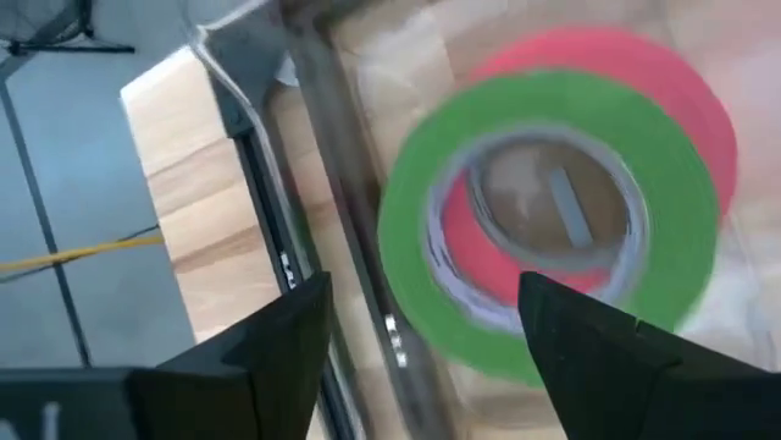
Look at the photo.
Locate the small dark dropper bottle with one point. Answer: I can't see the small dark dropper bottle here.
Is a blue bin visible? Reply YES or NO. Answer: NO
left or right of the jaws: the green tape roll @ (549,208) Answer: Should be right.
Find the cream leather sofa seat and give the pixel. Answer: The camera can't see the cream leather sofa seat from here.
Along the gripper's forward direction, how far do the fingertips have left to the red-pink tape roll @ (683,86) (cm)? No need to be exact. Answer: It's 6 centimeters.
